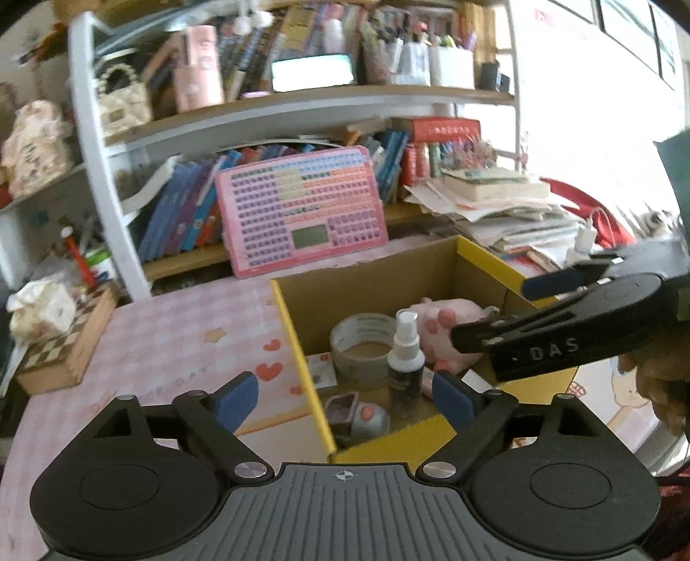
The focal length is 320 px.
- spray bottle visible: Yes
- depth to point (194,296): 560 mm
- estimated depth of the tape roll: 405 mm
